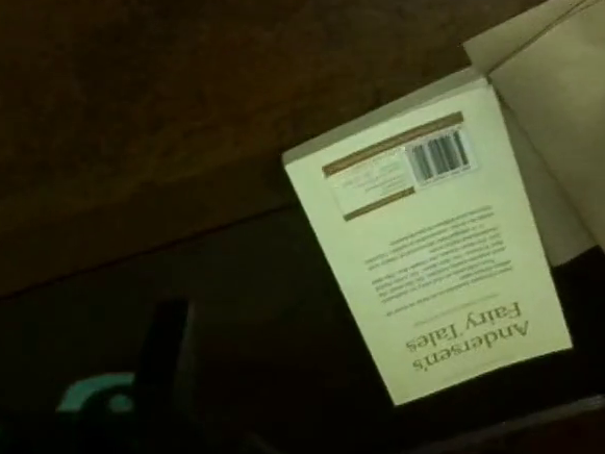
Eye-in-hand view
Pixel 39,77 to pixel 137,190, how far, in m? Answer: 0.089 metres
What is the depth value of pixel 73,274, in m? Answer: 0.494 metres
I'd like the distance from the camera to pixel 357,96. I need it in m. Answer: 0.470 metres
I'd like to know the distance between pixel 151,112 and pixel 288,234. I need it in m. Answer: 0.118 metres
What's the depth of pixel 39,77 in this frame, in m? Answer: 0.444 metres
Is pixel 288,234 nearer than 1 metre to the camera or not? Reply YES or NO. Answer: YES
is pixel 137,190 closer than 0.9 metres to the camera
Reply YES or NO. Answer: YES
